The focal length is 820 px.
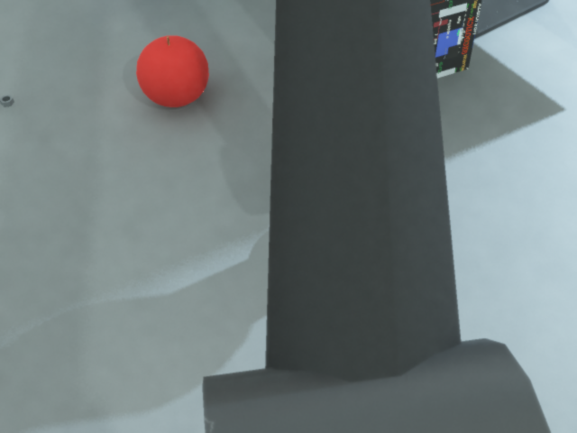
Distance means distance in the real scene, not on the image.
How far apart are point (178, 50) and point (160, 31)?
0.155m

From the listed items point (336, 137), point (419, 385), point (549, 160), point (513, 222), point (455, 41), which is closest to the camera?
point (419, 385)

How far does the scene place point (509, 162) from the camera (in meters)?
0.859

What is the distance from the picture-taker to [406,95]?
25.6 cm

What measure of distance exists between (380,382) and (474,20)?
2.513ft

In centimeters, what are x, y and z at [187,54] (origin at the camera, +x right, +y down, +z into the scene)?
(-10.8, -17.3, 87.4)

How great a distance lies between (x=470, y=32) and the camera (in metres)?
0.916

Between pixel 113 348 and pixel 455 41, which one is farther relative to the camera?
pixel 455 41

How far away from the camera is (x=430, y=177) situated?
0.246 meters

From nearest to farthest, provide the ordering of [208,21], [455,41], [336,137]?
[336,137], [455,41], [208,21]

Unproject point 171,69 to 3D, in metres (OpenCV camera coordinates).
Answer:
(-0.123, -0.156, 0.866)

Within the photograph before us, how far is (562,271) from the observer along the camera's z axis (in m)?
0.766

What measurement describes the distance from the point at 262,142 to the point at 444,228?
649 millimetres

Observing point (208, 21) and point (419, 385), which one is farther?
point (208, 21)

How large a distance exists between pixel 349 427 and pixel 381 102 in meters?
0.102

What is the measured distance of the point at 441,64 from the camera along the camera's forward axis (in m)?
0.934

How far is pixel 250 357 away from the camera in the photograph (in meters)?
0.709

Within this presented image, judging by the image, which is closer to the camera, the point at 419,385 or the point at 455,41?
the point at 419,385

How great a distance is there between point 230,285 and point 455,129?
314 mm

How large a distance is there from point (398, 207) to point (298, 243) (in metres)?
0.030

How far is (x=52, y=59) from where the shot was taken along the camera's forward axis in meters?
0.980

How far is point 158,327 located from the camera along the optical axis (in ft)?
2.395

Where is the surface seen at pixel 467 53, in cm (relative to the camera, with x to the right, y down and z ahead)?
(20.5, -18.7, 93.9)
